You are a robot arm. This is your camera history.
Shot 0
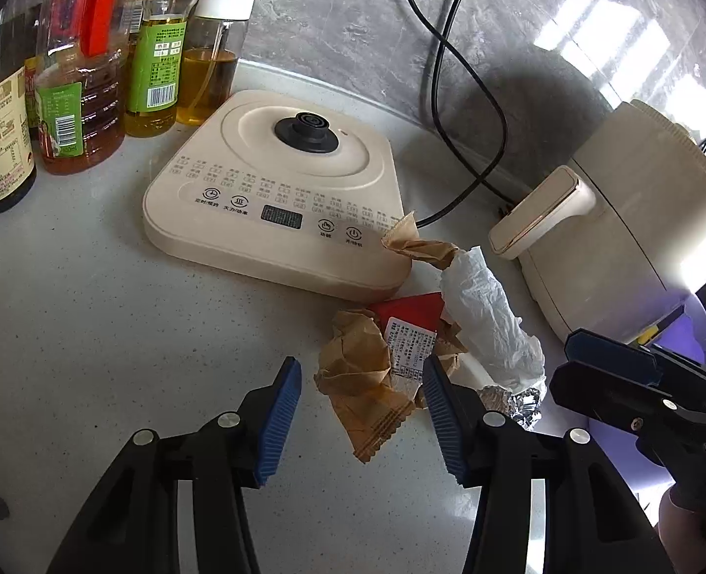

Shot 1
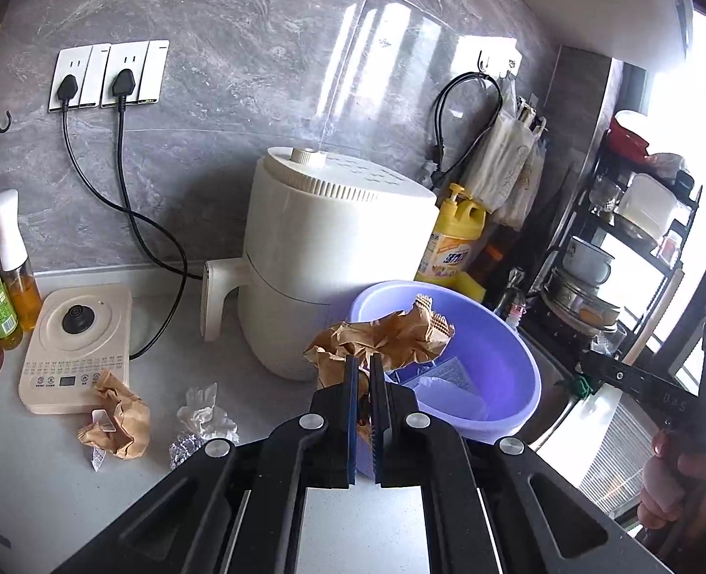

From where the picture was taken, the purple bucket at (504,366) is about 29.5 cm away.
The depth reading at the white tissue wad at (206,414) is 27.6 cm.
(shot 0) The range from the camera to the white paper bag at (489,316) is 12.5 cm.
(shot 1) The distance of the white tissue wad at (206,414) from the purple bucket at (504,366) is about 32.7 cm.
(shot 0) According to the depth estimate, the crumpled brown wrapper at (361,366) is 13.4 cm from the camera.
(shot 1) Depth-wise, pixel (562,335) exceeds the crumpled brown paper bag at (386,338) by 42.4 cm.
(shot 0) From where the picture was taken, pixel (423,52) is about 24.0 cm away.
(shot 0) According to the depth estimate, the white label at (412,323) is 15.4 cm from the camera.
